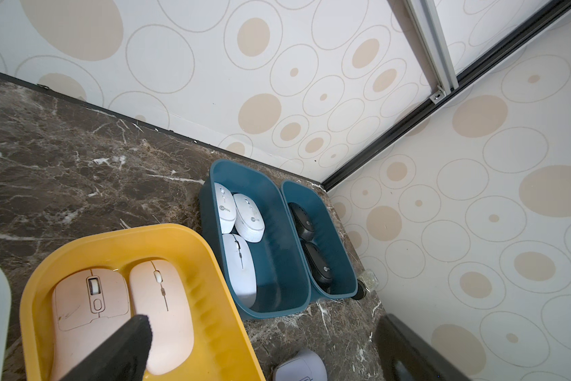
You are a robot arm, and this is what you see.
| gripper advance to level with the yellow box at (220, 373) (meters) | 0.089 |
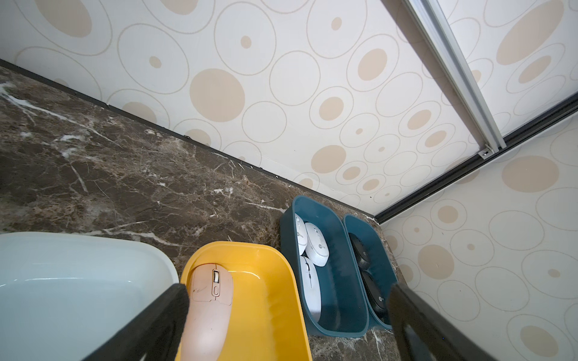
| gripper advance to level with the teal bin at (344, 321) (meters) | 0.168 |
